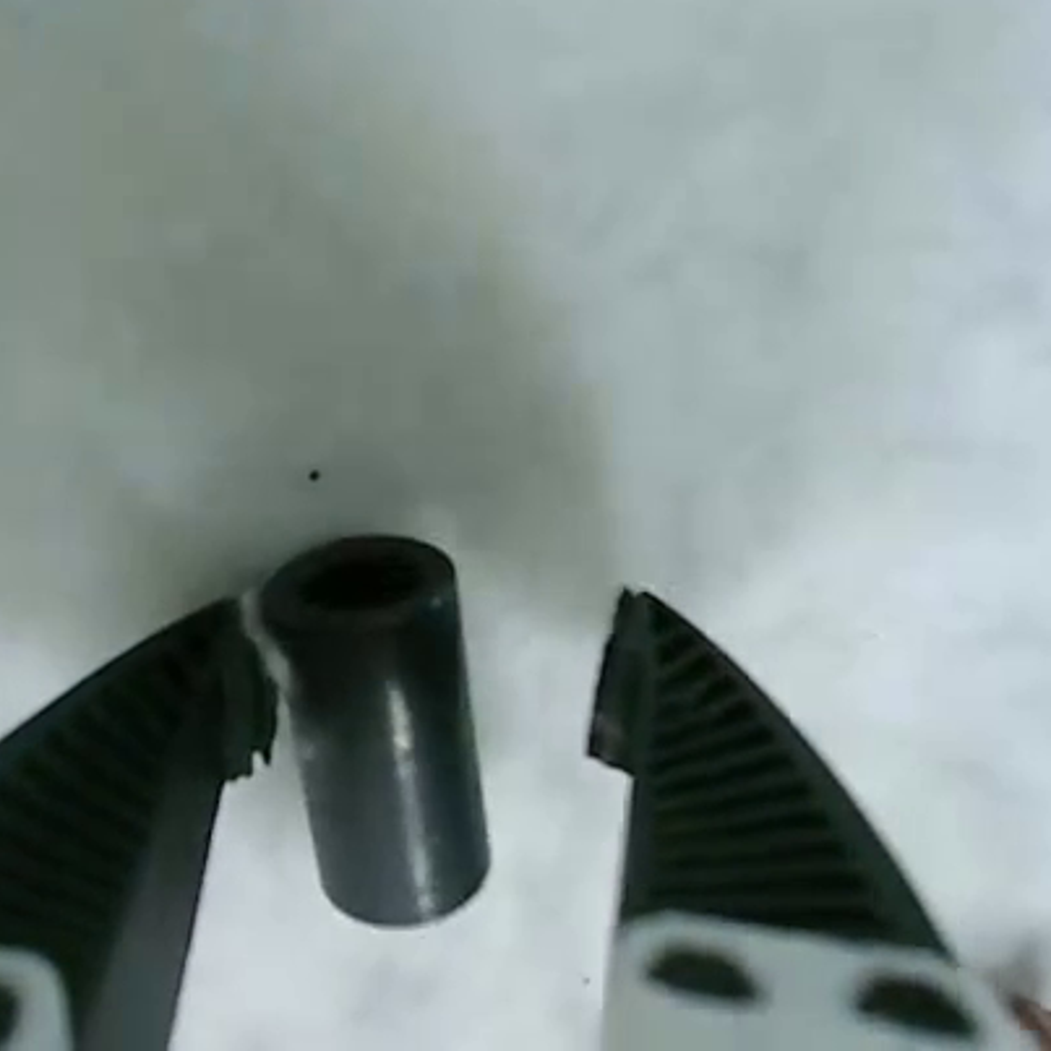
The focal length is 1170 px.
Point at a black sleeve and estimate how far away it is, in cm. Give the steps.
Location: (379, 734)
Edges: (350, 537), (403, 925)
Span in the image = sqrt((403 - 350)^2 + (925 - 537)^2) = 392 px
Real span ≈ 4.6 cm
Distance = focal length * real span / span in the image = 1170 * 4.6 / 392 = 13.7 cm
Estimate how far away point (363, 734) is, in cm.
12.7
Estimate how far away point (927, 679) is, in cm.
16.8
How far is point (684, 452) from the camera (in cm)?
14.5
